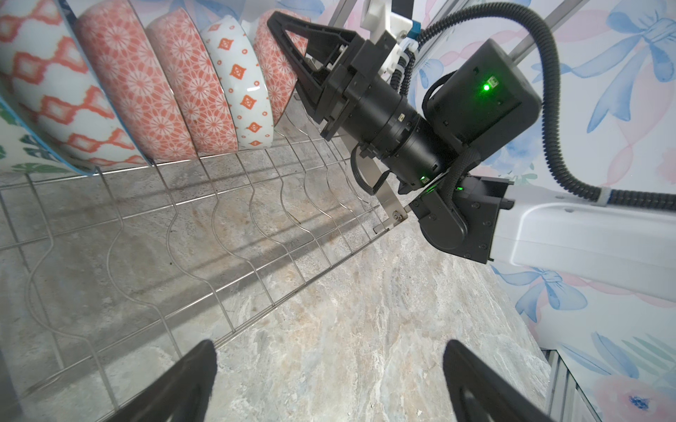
<question>In the image from the wrist camera, what shift lines the gripper up on the bowl @ x=226, y=41? A rough figure will do.</question>
<answer>3 in left and 5 in up</answer>
<question>What's the approach-axis offset to the bowl @ x=226, y=41 from the fingertips? A rough figure will do.</question>
<answer>7 in</answer>
